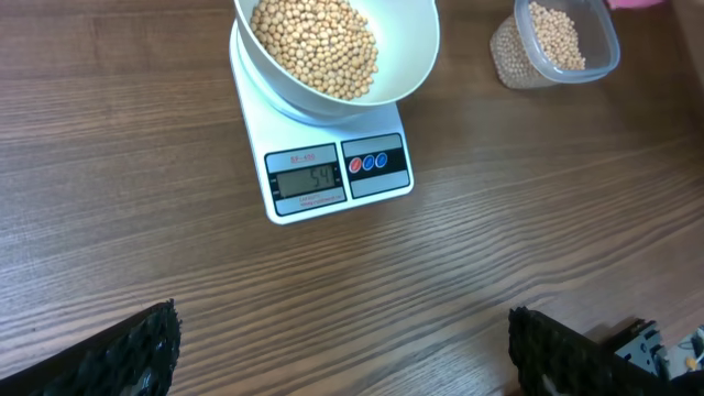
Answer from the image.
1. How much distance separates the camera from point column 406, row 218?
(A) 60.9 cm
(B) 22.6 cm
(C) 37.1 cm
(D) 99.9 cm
(C) 37.1 cm
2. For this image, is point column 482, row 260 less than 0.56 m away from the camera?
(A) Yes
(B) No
(A) Yes
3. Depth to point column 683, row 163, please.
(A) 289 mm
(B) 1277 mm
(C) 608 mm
(C) 608 mm
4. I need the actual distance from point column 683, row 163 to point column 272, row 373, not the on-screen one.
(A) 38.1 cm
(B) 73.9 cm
(B) 73.9 cm
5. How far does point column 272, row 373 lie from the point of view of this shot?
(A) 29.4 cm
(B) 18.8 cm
(A) 29.4 cm
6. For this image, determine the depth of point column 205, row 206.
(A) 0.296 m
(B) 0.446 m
(A) 0.296 m
